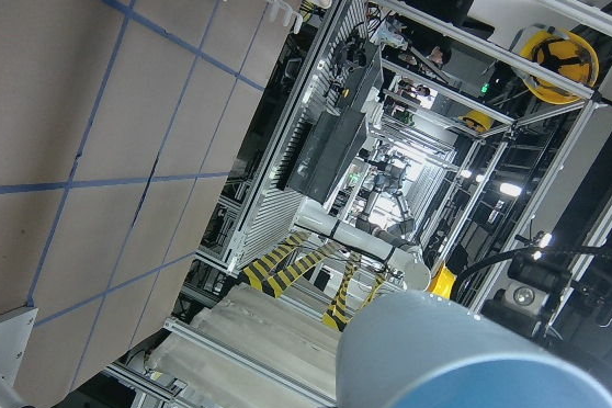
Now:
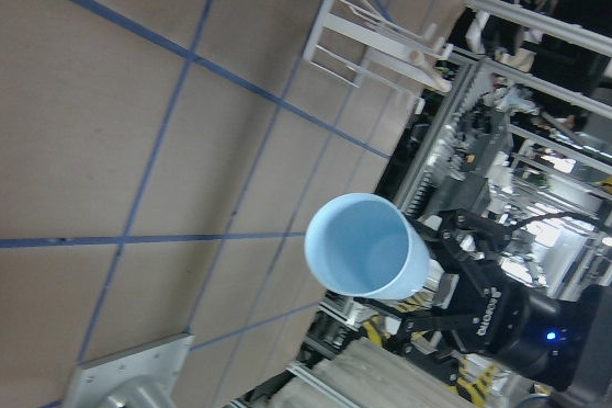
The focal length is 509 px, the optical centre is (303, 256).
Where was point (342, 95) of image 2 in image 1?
[208, 11]
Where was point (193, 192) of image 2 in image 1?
[15, 128]
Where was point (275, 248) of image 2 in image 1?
[138, 196]
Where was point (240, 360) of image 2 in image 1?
[106, 325]
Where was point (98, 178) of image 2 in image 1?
out of view
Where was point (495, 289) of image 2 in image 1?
moved
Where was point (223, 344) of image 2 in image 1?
[82, 312]
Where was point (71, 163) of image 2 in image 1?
out of view
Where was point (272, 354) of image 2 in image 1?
[144, 315]
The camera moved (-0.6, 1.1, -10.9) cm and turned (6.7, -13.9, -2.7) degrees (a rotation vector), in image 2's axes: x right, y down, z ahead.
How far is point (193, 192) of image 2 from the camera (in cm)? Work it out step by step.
Match in image 1: (15, 128)
Lens distortion: small
With the camera's turn undone = (15, 128) rotated by (-6.7, 13.9, 2.7) degrees = (169, 190)
Disparity in x = 169 - 193 = -24 px
Pixels from centre = 169 - 303 = -134 px
Depth = (focal length * move right - pixels from centre * move ahead) / disparity = (509 * (-0.6) - (-134) * (-10.9)) / (-24) = (-305.4 - 1460.6) / (-24) = -1766 / (-24) = 73.6 cm
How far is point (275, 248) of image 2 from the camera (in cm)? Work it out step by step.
Match in image 1: (138, 196)
Lens distortion: small
With the camera's turn undone = (138, 196) rotated by (-6.7, 13.9, 2.7) degrees = (269, 253)
Disparity in x = 269 - 275 = -6 px, too small to triangulate
Estimated depth ~ 109.1 cm
